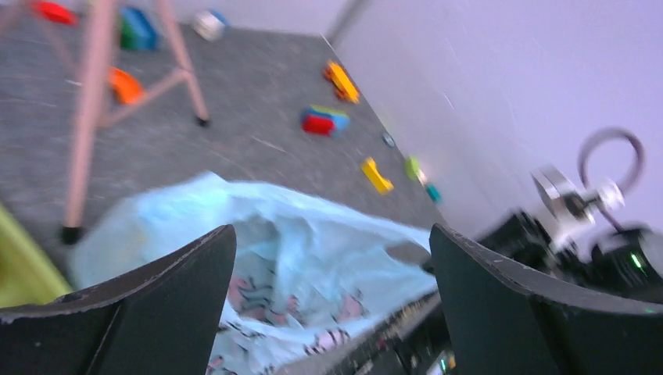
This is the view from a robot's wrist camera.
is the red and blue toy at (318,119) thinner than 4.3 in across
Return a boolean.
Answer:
True
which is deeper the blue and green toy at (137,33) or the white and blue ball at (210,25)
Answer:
The white and blue ball.
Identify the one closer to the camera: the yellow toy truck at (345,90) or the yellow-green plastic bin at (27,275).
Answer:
The yellow-green plastic bin.
